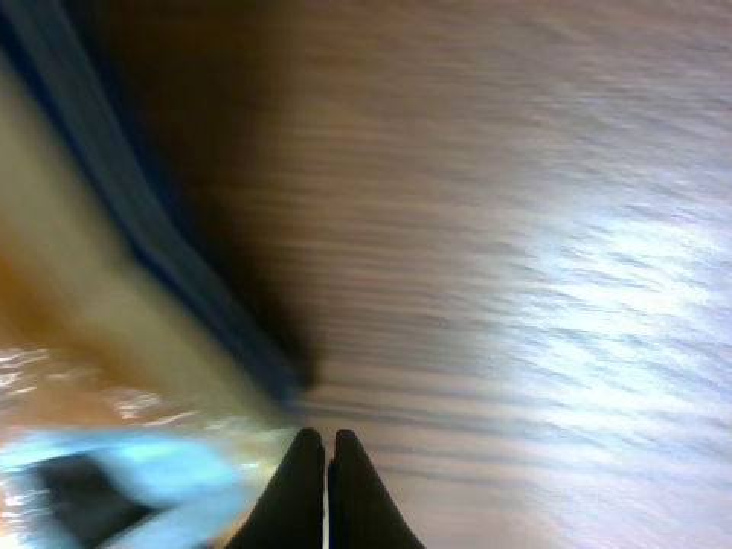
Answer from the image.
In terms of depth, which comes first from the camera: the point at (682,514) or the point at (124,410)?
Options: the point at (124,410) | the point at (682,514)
the point at (124,410)
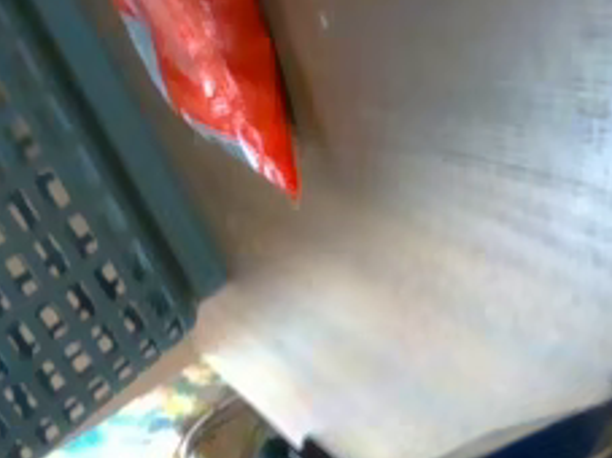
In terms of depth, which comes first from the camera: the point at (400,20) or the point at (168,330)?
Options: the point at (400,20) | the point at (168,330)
the point at (400,20)
